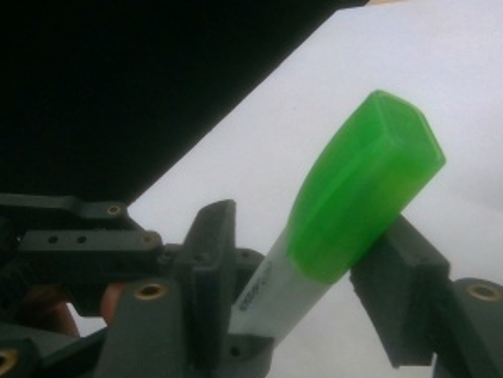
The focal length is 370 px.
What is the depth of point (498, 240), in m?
0.19
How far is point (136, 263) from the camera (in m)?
0.13
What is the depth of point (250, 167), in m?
0.35
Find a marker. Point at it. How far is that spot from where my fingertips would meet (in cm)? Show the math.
Where the fingertips would meet: pixel (290, 225), depth ≈ 11.2 cm
Marker: pixel (379, 159), depth ≈ 5.7 cm
Ahead = object depth - fingertip depth = 5.7 - 11.2 = -5.5 cm
Right of the fingertips ≈ 1.0 cm
Down from the fingertips ≈ -1.4 cm
Total distance = sqrt(ahead^2 + right^2 + down^2) = sqrt((-5.5)^2 + 1.0^2 + (-1.4)^2) = 5.8 cm
